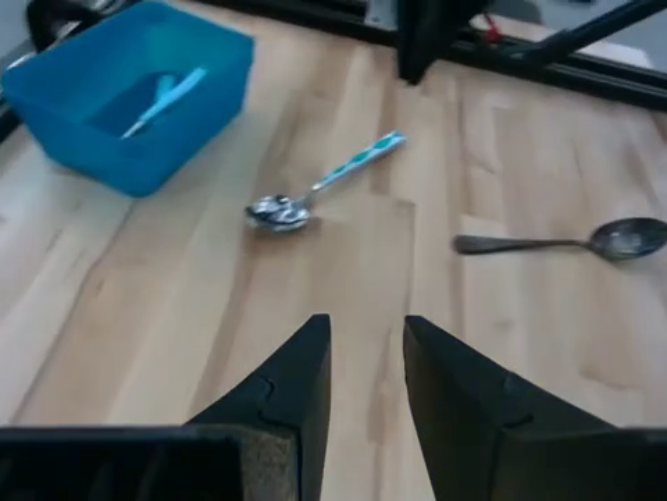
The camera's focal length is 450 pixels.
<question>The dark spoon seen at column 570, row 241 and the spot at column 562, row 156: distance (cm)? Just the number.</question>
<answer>13.6</answer>
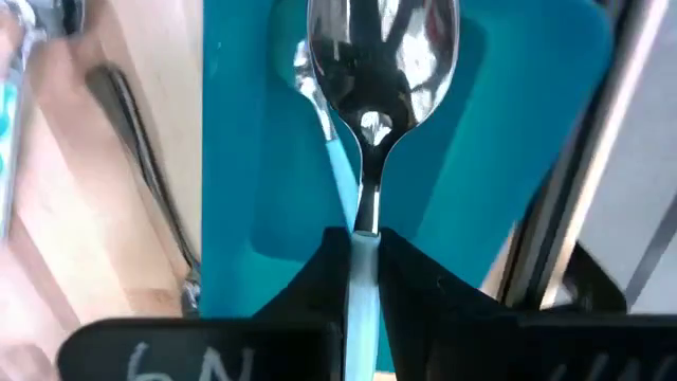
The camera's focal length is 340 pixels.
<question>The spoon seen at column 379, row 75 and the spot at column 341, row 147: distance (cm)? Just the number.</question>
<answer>9.5</answer>
